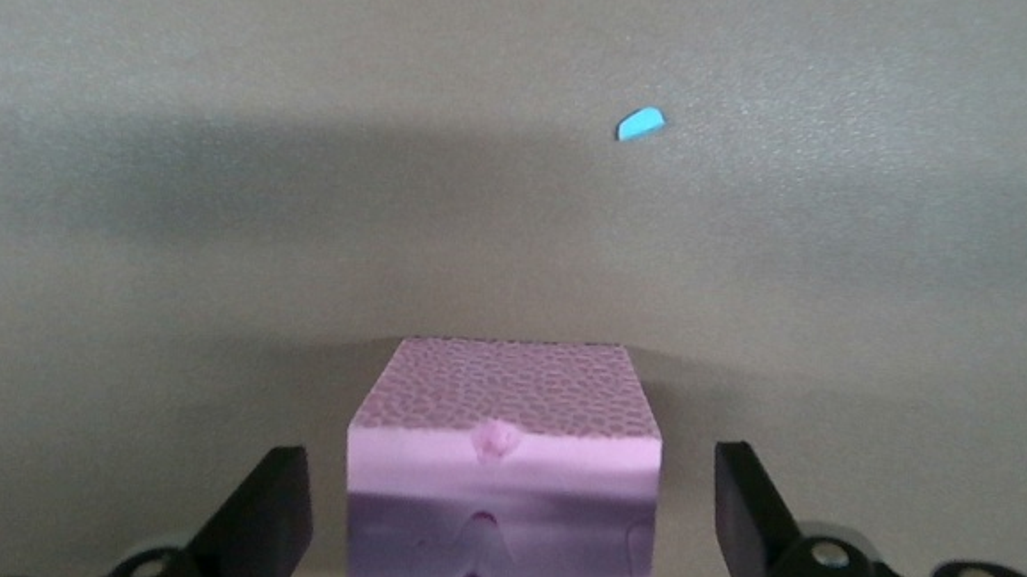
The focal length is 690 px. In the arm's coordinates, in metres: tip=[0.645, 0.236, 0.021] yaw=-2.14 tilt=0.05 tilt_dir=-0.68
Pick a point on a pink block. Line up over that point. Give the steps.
Pink block: at (508, 485)
Where the gripper would land: (514, 453)
Gap right in the image: about 0.000 m
Gap up in the image: about 0.009 m, after correcting for the viewing angle (in raw pixels, the point is below the landing spot)
Image right, in the arm's axes = (cos(yaw), sin(yaw)) = (cos(-2.14), sin(-2.14)) = (-0.539, -0.842)
Image up, in the arm's axes = (-sin(yaw), cos(yaw)) = (0.842, -0.539)
Move = gap right * image right + gap up * image up = 0.000 * (-0.539, -0.842) + 0.009 * (0.842, -0.539) = (0.008, -0.005) m
Target = tip + move = (0.645, 0.236) + (0.008, -0.005) = (0.653, 0.231) m
Length of the move = sqrt(0.008^2 + (-0.005)^2) = 0.009 m
Lined up already (within 0.02 m)? 0.009 < 0.02, so yes
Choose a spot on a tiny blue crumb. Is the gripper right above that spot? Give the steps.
Tiny blue crumb: at (639, 123)
Where the gripper would land: (514, 453)
Gap right in the image: about 0.033 m
Gap up in the image: about 0.079 m
Image right, in the arm's axes = (cos(yaw), sin(yaw)) = (cos(-2.14), sin(-2.14)) = (-0.539, -0.842)
Image up, in the arm's axes = (-sin(yaw), cos(yaw)) = (0.842, -0.539)
Move = gap right * image right + gap up * image up = 0.033 * (-0.539, -0.842) + 0.079 * (0.842, -0.539) = (0.049, -0.070) m
Target = tip + move = (0.645, 0.236) + (0.049, -0.070) = (0.694, 0.166) m
Length of the move = sqrt(0.049^2 + (-0.070)^2) = 0.085 m
Lined up (within 0.02 m)? 0.085 >= 0.02, so no
